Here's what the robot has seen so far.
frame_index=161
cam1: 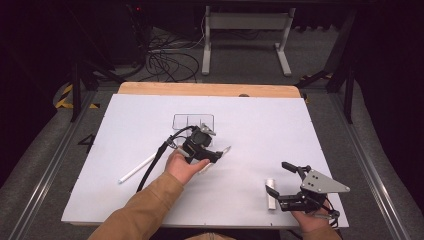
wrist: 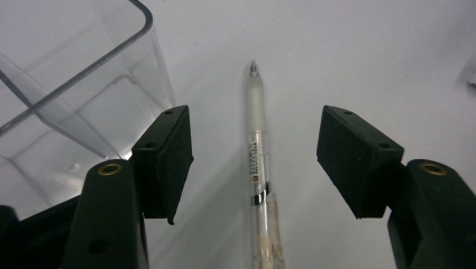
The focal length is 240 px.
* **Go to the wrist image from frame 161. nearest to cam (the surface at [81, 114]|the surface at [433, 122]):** The surface at [81, 114]
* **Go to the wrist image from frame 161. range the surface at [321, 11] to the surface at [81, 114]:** 19.4 cm
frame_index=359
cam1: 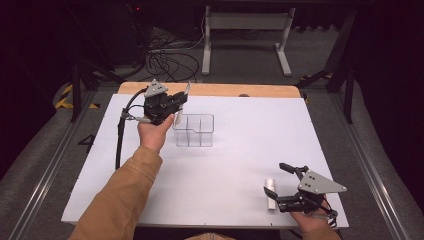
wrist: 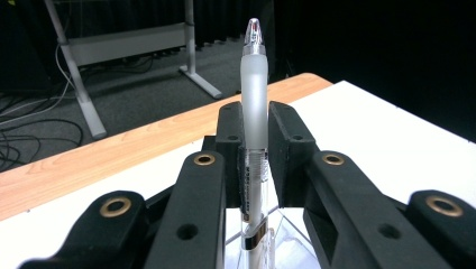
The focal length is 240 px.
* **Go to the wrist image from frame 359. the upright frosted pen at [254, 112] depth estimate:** 9.6 cm
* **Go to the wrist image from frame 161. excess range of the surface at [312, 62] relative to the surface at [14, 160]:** 6.8 cm
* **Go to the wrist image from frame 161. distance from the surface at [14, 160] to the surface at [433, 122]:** 24.8 cm
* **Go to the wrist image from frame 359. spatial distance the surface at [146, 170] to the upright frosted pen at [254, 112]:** 26.2 cm
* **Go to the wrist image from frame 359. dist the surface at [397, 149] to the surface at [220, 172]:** 41.4 cm
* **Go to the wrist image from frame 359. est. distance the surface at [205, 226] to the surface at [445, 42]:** 82.2 cm
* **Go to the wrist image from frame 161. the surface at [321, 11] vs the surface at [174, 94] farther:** The surface at [321, 11]
